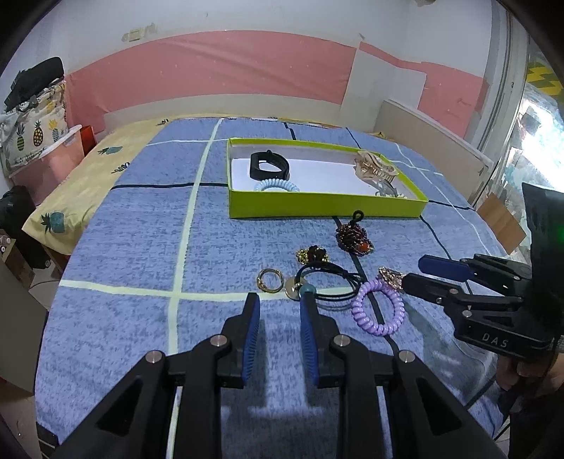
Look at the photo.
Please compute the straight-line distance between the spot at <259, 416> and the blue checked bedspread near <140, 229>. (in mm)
198
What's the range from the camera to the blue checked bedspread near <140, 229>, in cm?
18.9
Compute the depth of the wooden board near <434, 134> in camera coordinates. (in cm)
84.1
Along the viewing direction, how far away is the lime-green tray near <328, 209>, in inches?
9.2
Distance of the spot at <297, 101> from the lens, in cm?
123.3
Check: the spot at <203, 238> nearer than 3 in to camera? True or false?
false
